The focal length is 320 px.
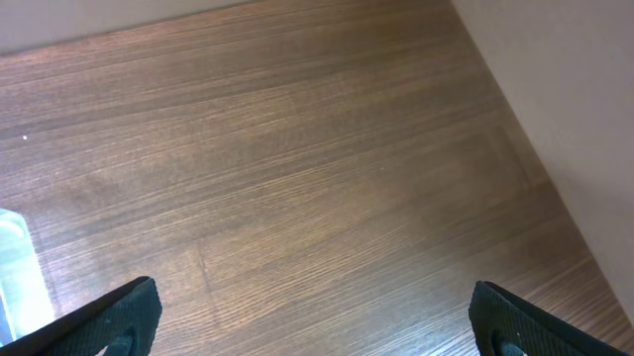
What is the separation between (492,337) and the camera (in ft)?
0.274

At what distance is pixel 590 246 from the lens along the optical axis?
0.453 m

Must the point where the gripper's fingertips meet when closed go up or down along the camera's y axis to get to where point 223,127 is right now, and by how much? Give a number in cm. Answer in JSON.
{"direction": "up", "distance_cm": 9.6}

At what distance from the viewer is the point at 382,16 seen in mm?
488

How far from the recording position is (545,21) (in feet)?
1.343

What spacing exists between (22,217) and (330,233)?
328 mm

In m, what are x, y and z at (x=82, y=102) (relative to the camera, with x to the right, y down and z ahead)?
(-0.270, -0.087, 0.371)

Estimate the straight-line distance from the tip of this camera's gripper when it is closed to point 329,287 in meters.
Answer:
0.293

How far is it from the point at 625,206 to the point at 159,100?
1.942 feet

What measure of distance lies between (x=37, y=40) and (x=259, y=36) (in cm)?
25.8

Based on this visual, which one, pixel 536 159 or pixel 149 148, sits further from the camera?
pixel 536 159

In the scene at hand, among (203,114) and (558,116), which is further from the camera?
(558,116)

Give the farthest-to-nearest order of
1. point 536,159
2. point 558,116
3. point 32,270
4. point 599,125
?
point 536,159 → point 558,116 → point 599,125 → point 32,270

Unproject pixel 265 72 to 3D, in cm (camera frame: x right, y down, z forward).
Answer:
(-6.4, -13.8, 42.6)

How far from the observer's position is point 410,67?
473 mm

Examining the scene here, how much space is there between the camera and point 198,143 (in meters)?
0.384

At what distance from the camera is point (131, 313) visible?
8.1cm

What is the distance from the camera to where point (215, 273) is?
1.154ft

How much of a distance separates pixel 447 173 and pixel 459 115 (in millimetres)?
95

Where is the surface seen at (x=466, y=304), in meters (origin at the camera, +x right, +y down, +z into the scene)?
(0.190, 0.159, 0.398)

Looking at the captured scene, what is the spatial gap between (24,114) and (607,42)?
66.1 cm

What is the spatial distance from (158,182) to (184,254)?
0.287ft

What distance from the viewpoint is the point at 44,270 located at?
322 mm

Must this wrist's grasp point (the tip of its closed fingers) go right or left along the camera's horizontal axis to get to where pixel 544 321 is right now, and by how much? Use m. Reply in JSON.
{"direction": "right", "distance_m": 0.049}

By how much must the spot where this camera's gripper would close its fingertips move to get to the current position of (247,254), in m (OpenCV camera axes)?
(-0.075, 0.053, 0.268)

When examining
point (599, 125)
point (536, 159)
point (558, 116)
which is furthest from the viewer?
point (536, 159)

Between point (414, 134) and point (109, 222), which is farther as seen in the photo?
point (414, 134)
